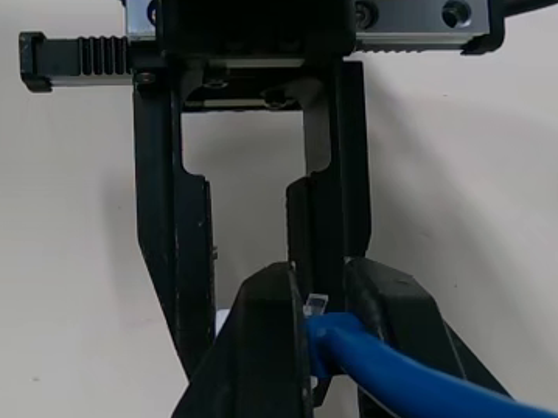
How far is the spot at pixel <501, 205> from me, looking through this camera? [mm] No need to be exact. Use a full sentence.
Answer: The spot at pixel <501, 205> appears at a camera distance of 216 mm.
For the spot at pixel <151, 121> and the spot at pixel <14, 213>, which is farther from the camera? Use a full sentence.
Answer: Of the spot at pixel <151, 121> and the spot at pixel <14, 213>, the more distant from the viewpoint is the spot at pixel <14, 213>.
Give the depth of the spot at pixel <89, 328> relative to the camera. [mm] No need to be exact. Use a full sentence.
Answer: The photo places the spot at pixel <89, 328> at a depth of 171 mm.
